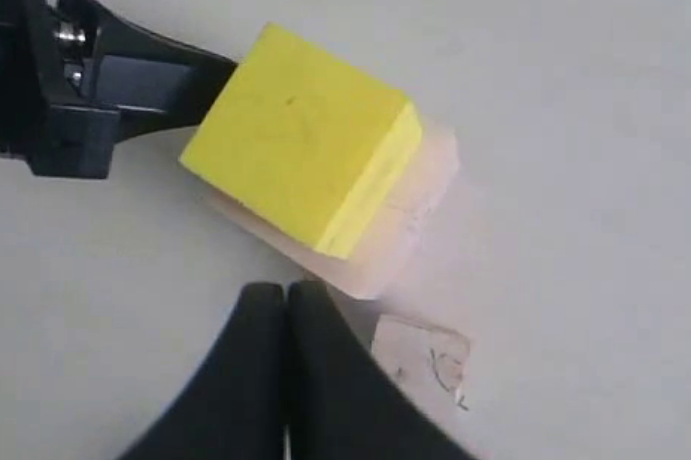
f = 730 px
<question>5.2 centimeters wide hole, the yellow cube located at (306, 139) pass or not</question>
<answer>No.</answer>
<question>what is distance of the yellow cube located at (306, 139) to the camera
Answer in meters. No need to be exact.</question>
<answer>It's 0.25 meters away.</answer>
